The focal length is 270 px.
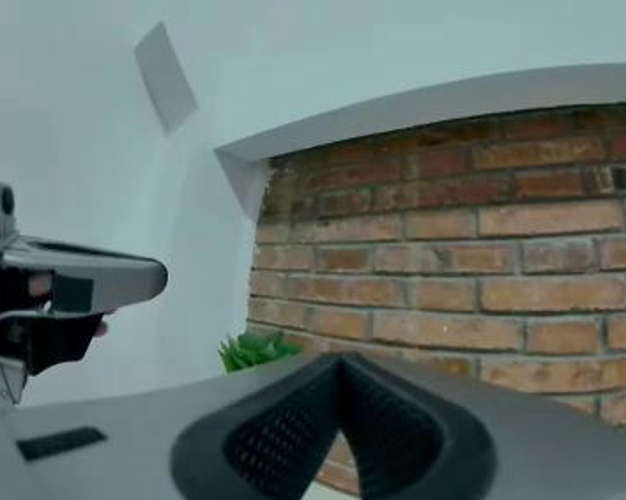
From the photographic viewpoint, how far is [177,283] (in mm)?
493

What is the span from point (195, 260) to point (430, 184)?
1.560 feet

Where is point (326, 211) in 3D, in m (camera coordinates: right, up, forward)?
(0.027, 0.080, 0.546)

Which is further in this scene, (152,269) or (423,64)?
(423,64)

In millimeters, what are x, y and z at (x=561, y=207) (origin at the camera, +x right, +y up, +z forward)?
(379, 56, 306)

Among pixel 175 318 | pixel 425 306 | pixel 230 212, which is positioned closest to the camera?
pixel 425 306

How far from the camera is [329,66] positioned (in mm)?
407

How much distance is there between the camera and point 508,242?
13.70 inches

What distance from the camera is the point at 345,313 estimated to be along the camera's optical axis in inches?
18.78

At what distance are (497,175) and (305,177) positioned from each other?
40.0 cm

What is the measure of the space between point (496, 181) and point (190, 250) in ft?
1.889

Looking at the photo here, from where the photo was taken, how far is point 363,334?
1.481 ft

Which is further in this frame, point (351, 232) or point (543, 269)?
point (351, 232)

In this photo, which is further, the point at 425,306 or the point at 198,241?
the point at 198,241

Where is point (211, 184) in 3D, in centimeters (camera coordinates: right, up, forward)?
(-22.3, 13.9, 55.5)

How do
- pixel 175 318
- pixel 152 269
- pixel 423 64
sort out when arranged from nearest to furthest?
pixel 152 269, pixel 423 64, pixel 175 318

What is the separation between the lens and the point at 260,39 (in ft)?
1.813

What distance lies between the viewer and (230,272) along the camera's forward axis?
0.591 m

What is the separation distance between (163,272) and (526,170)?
0.497 metres

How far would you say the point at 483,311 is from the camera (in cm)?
35.3

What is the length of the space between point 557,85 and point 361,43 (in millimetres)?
324

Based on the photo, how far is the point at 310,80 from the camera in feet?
1.395

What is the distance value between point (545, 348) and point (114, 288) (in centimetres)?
48.0
